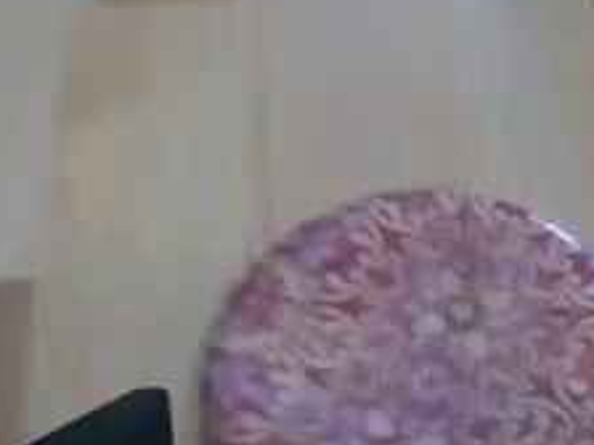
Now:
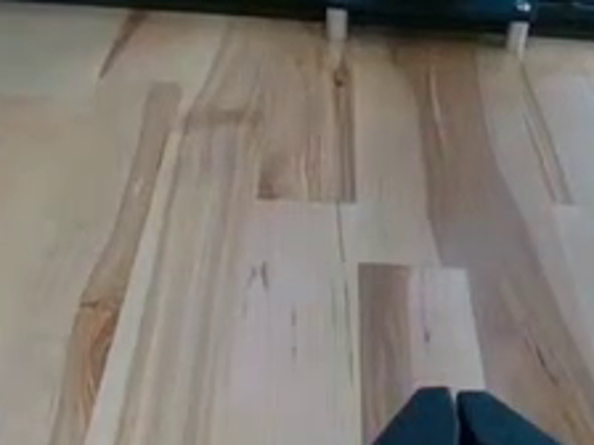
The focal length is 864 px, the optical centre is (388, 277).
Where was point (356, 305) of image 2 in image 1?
out of view
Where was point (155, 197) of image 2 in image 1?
out of view
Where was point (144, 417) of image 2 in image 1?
out of view
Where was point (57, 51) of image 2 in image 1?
out of view
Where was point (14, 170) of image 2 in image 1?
out of view
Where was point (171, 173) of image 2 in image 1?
out of view
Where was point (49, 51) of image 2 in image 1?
out of view
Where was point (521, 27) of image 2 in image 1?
out of view
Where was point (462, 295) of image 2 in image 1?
out of view
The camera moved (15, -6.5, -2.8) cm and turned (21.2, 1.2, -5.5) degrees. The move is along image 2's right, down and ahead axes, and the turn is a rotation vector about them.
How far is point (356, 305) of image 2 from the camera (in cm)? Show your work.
In image 1: out of view, so can't triangulate
Depth ≈ 32.9 cm
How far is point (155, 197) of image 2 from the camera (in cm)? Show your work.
In image 1: out of view, so can't triangulate
Depth ≈ 36.9 cm
